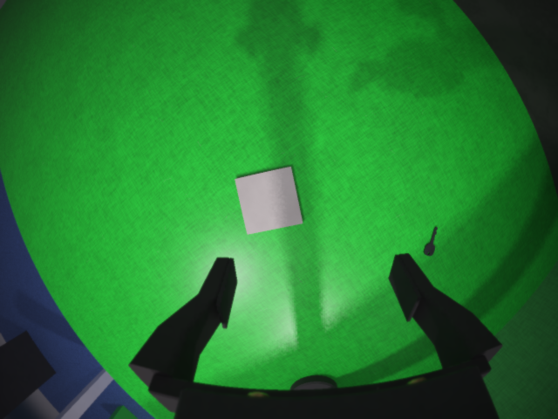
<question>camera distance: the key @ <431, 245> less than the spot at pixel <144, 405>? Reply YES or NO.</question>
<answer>YES</answer>
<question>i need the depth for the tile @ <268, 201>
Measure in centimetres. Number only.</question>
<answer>33.3</answer>
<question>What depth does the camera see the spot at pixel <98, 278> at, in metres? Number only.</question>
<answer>0.375</answer>
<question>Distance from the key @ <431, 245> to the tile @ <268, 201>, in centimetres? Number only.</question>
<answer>25.5</answer>
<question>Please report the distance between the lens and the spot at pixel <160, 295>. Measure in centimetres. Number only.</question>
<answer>36.8</answer>
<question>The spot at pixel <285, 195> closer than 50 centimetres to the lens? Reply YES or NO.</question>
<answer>YES</answer>
